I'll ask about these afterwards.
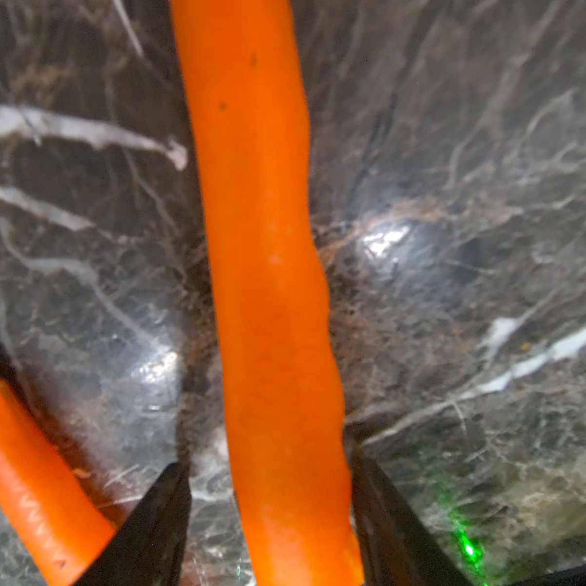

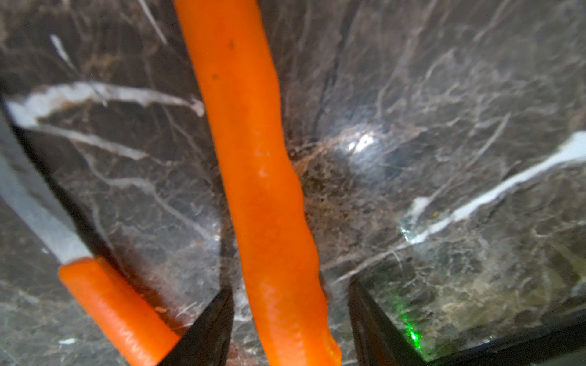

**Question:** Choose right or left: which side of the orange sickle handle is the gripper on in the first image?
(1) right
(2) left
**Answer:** 1

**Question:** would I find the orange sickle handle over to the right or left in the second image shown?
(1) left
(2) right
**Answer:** 1

